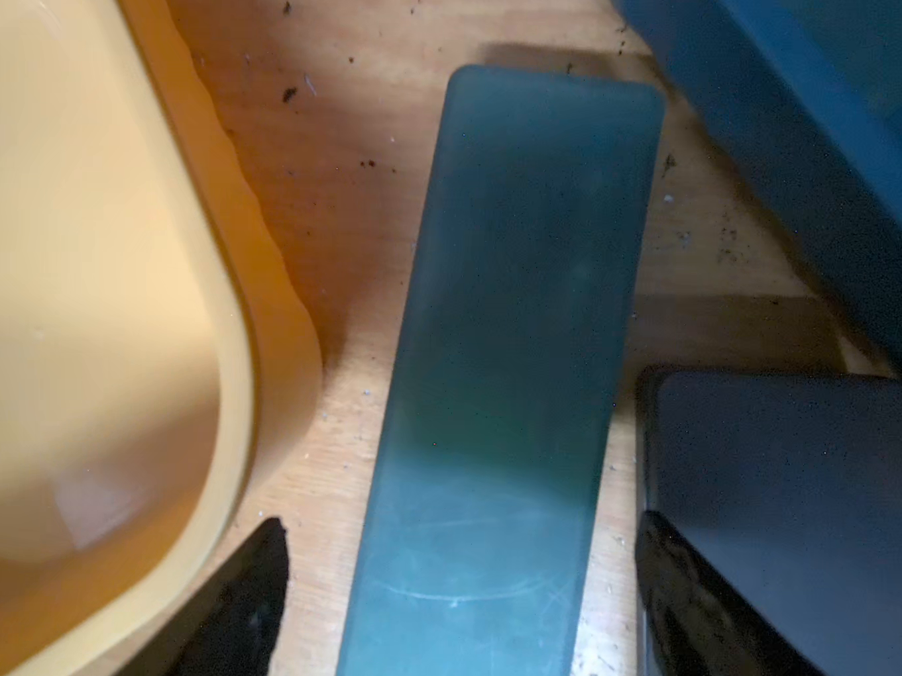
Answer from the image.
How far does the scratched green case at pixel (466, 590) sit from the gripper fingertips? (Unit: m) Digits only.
0.039
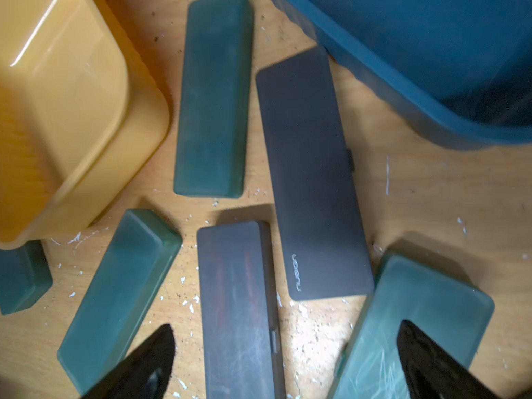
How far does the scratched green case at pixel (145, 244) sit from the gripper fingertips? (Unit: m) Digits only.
0.211
